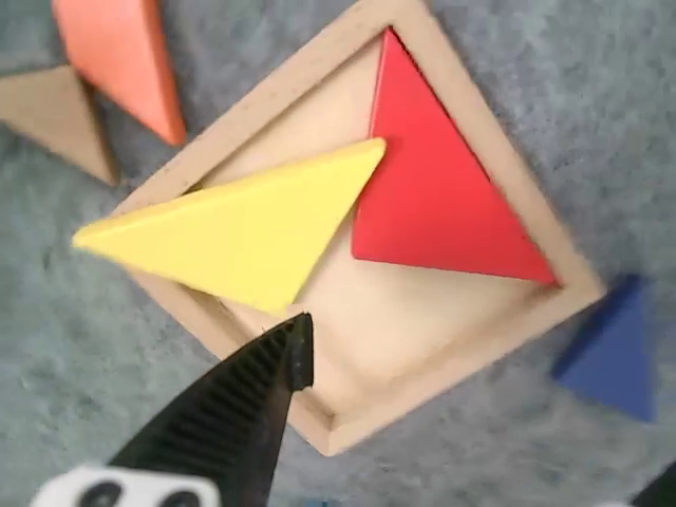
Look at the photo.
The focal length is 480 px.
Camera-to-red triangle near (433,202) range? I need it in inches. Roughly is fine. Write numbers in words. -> Six inches.
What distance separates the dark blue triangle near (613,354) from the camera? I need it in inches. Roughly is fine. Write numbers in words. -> Seven inches.
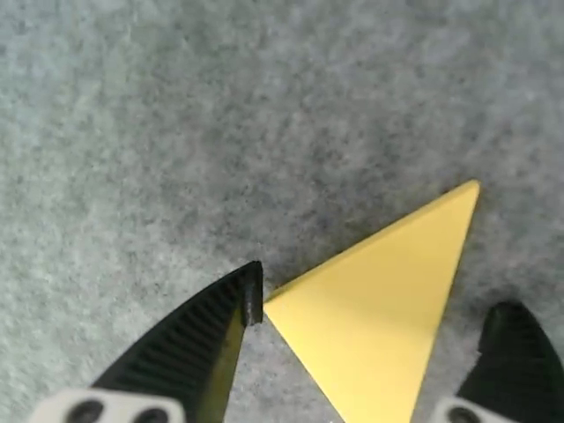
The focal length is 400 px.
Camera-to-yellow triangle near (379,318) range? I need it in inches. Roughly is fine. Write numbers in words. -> Five inches.
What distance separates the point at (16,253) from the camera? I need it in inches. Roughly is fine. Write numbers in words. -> Six inches.
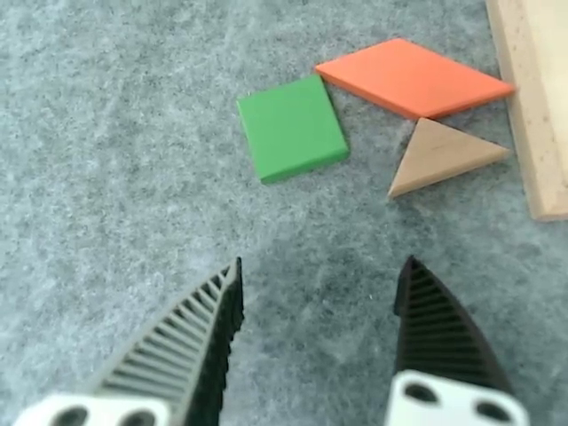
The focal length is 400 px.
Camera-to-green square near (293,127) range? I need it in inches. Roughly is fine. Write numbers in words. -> Six inches.
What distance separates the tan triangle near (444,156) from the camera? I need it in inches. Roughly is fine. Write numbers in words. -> Five inches.
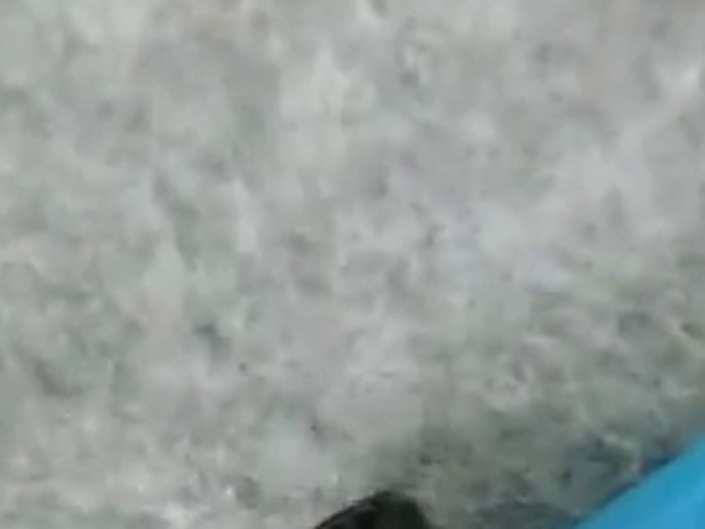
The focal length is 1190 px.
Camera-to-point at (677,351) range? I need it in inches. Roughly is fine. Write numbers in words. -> Four inches.
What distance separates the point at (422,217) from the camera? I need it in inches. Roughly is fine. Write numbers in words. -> Four inches.
